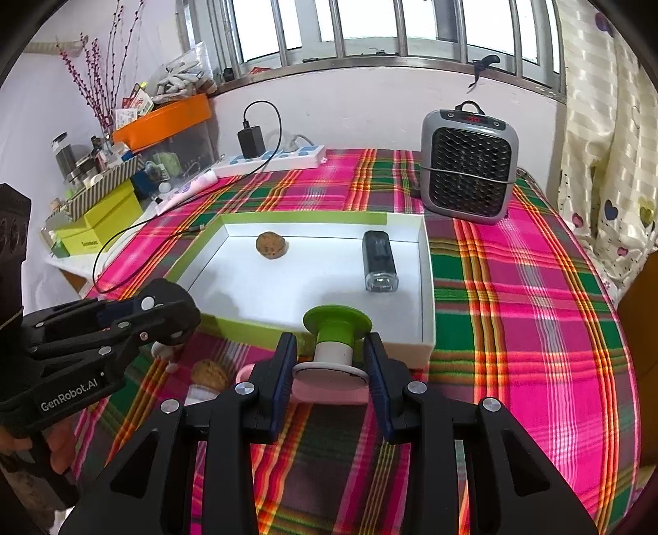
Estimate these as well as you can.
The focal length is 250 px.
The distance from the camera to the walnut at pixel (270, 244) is 25.1 cm.
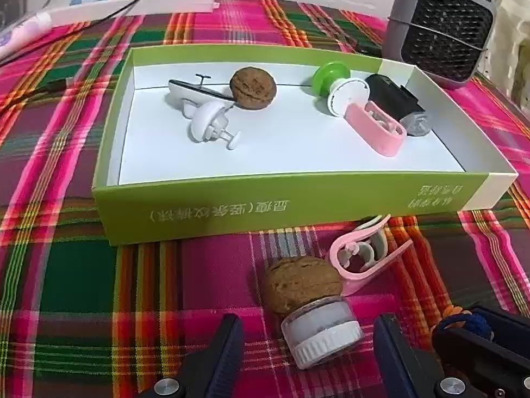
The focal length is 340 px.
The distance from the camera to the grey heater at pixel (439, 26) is 27.9 cm.
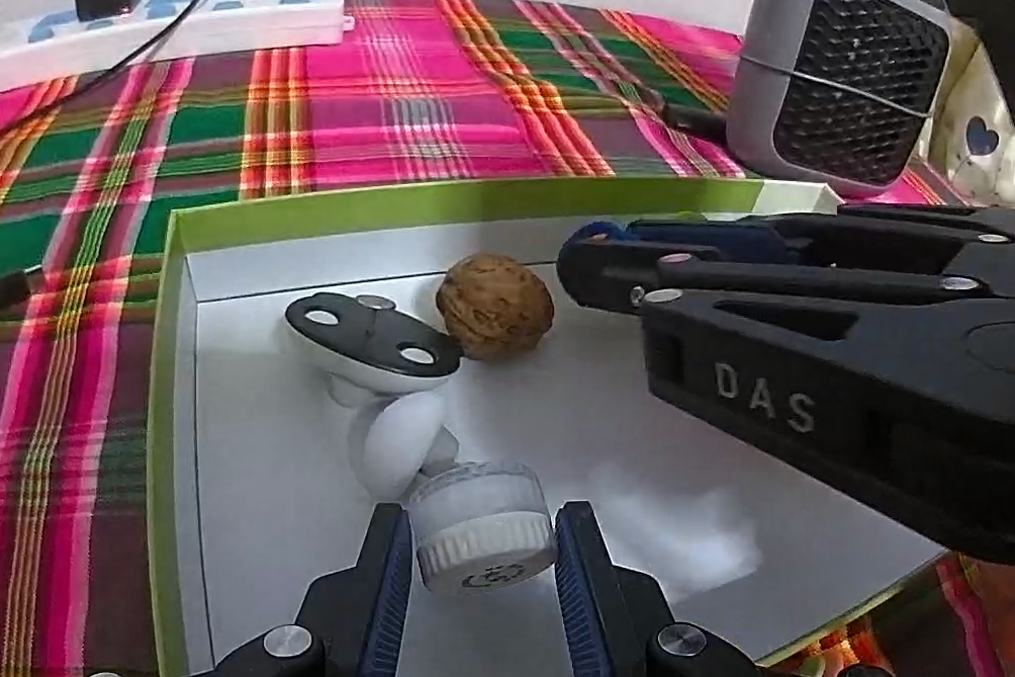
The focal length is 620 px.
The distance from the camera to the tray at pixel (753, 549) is 14.8 cm.
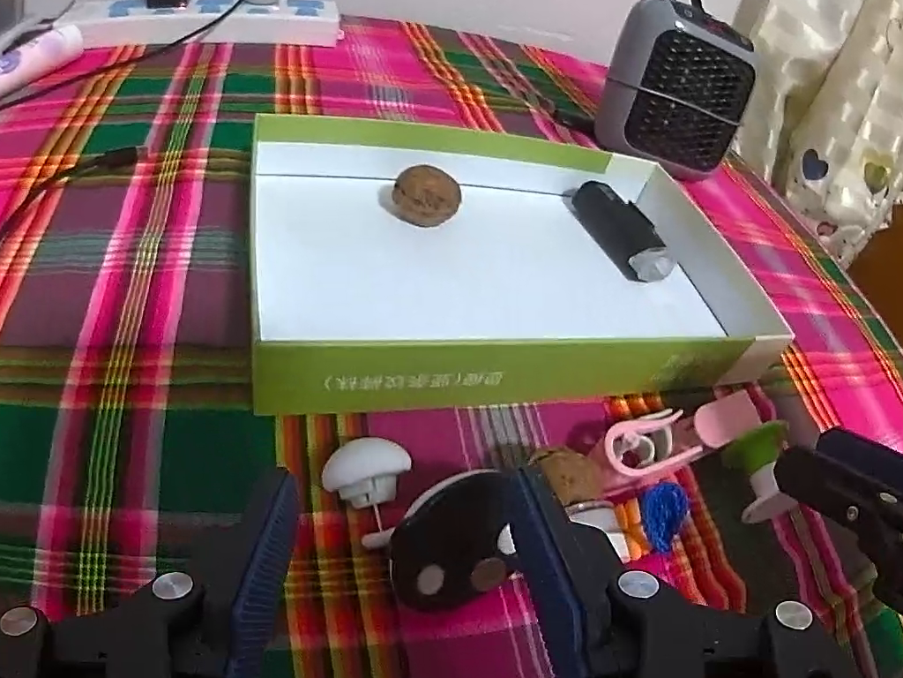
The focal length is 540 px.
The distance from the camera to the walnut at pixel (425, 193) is 24.1 cm.
